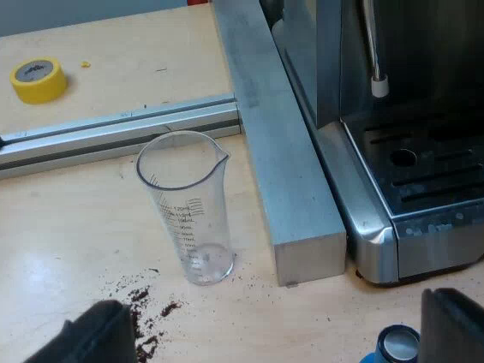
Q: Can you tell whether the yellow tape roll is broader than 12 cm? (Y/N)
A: N
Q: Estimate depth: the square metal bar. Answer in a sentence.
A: The camera depth at the square metal bar is 41.9 cm.
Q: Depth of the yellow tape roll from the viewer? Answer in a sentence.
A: The yellow tape roll lies at roughly 56.7 cm from the camera.
